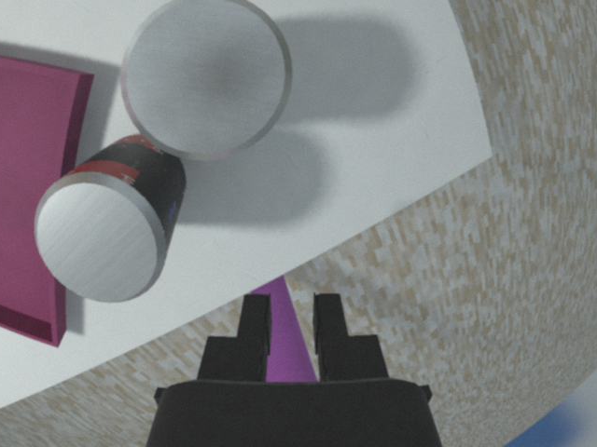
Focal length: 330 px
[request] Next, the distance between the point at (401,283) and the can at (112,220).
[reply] 116.9 centimetres
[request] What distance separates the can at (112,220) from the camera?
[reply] 13.7 centimetres
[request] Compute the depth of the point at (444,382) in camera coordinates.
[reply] 160.2 centimetres
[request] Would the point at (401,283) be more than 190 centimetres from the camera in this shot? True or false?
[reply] False
